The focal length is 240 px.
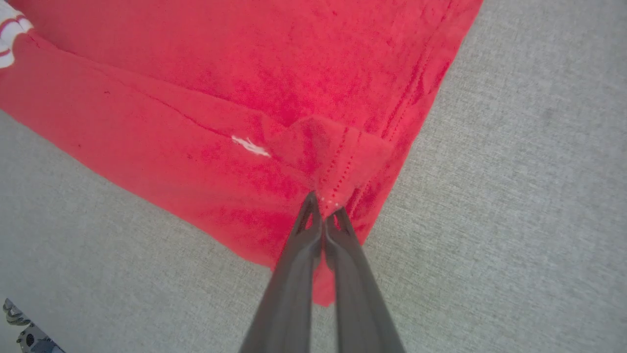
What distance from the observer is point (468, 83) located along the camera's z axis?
0.445 feet

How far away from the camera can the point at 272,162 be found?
143mm

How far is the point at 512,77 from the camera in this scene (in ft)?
0.44

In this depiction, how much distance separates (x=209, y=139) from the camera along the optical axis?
5.93 inches

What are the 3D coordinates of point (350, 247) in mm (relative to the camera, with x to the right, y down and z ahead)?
(11, 22, 75)

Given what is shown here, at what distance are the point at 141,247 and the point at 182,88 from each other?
0.361 feet

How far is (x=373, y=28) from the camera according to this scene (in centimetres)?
14.9

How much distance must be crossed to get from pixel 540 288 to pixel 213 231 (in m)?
0.18

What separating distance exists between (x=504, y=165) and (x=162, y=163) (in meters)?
0.20

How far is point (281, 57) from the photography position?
153mm

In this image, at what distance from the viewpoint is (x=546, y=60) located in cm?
13.2

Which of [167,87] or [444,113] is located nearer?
[444,113]

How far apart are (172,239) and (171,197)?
2.7 cm

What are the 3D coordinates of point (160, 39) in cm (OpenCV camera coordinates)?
(-11.2, -10.0, 17.3)

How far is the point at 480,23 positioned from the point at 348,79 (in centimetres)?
8.8

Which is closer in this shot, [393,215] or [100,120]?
[393,215]

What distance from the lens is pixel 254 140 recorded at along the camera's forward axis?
0.15m

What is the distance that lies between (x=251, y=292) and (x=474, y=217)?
0.13 metres

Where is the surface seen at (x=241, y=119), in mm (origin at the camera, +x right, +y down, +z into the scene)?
(-45, -35, 149)

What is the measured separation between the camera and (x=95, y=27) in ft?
0.62
